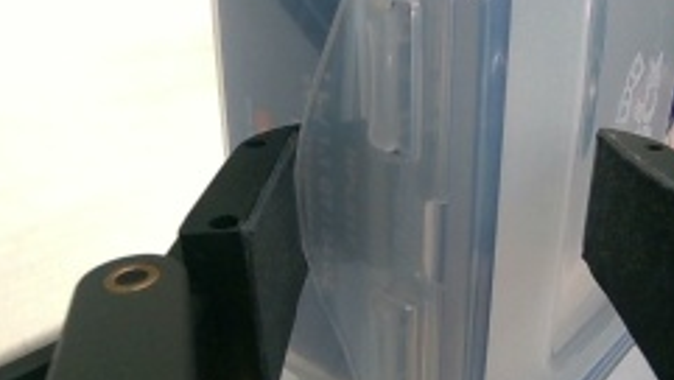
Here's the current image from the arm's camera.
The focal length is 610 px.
1. I want to know how far the container at (x=557, y=9) is from the camera. Measure in cm.
The depth is 10.3 cm.
2. Any idea how far the container at (x=557, y=9) is from pixel (x=71, y=255)? Measure in cm.
Roughly 34.5 cm in a straight line.
3. In this picture, how far from the camera is pixel (x=434, y=20)? Measure in cm.
Close to 8.9 cm.
4. Tell me the distance from the viewpoint to pixel (x=93, y=210). Measure in cm.
I'd estimate 40.4 cm.
5. Please tell me the depth of pixel (x=71, y=255) as seen from the camera. Measure in cm.
Somewhere near 37.9 cm.
6. Give an estimate of the distance between pixel (x=443, y=183) and pixel (x=93, y=210). Measure in cm.
35.2 cm or so.
7. Quick one: depth of pixel (x=359, y=166)? Measure in cm.
Its depth is about 10.4 cm.
8. Is pixel (x=443, y=183) less than 6 cm away from where the picture was taken? Write 1 for yes and 0 for no.
0
